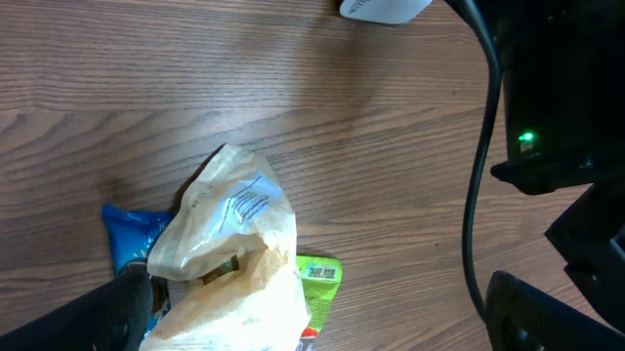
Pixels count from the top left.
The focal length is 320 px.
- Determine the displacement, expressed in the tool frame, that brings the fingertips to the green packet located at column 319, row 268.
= Right by 0.7 cm; down by 16.1 cm; forward by 18.6 cm.
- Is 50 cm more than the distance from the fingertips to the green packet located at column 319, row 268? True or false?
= True.
